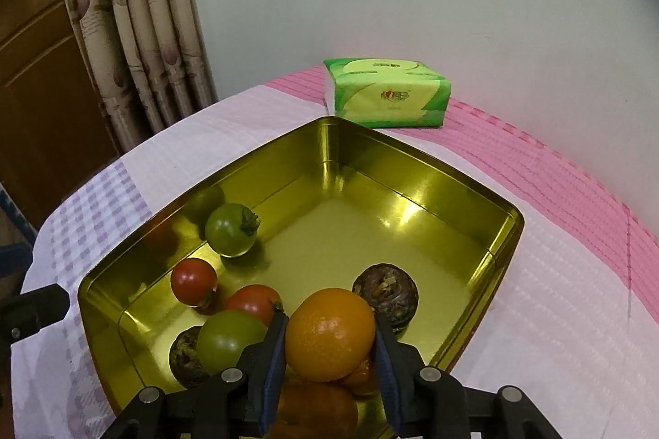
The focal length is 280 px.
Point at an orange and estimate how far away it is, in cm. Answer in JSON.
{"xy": [330, 341], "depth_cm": 9.5}
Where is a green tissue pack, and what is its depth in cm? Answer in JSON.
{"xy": [387, 94], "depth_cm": 25.9}
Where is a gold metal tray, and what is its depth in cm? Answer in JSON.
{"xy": [426, 163], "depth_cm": 18.5}
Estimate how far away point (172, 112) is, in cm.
86.2
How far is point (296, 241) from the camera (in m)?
0.199
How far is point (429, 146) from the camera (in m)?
0.261
